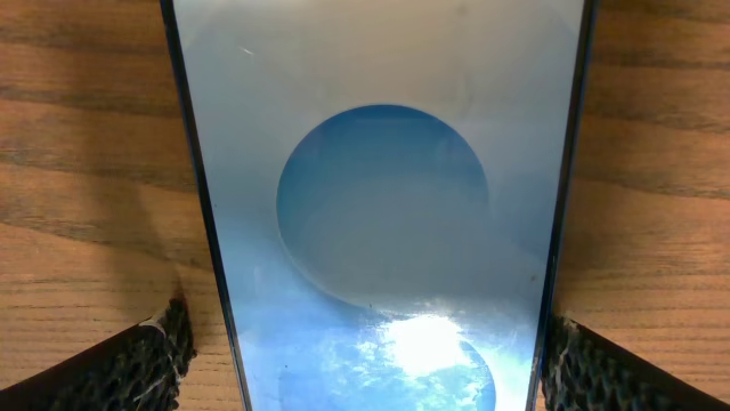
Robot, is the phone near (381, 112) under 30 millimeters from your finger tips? No.
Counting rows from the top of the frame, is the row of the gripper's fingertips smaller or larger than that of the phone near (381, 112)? Larger.
